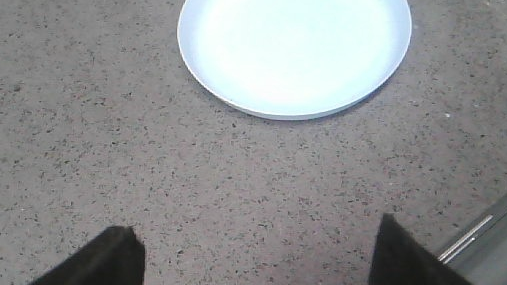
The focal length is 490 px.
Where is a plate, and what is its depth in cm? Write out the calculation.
Location: (292, 30)
Endpoints: (178, 32), (410, 32)
Apparent span = 410 − 178 = 232 px
True span ≈ 18.1 cm
Depth = focal length × true span / apparent span = 490 × 18.1 / 232 = 38.2 cm
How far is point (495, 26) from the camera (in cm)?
39.5
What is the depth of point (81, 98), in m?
0.390
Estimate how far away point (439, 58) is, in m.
0.383
